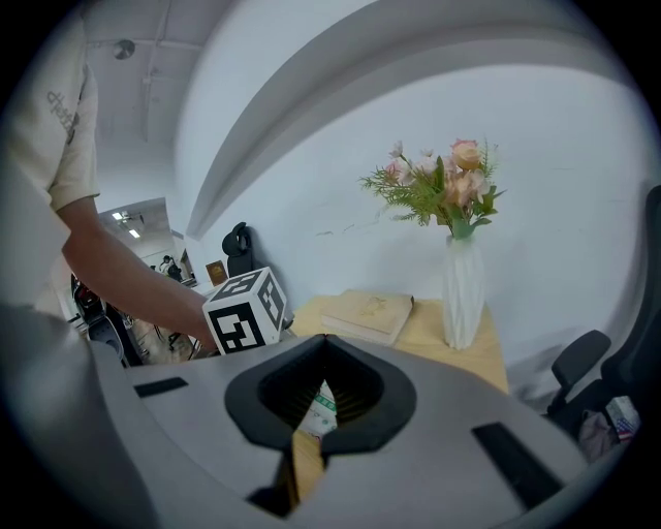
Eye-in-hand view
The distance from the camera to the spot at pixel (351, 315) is 37.9 centimeters.
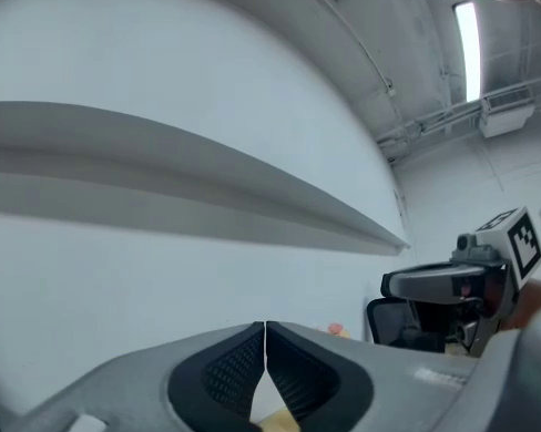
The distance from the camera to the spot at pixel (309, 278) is 61.4 centimeters.
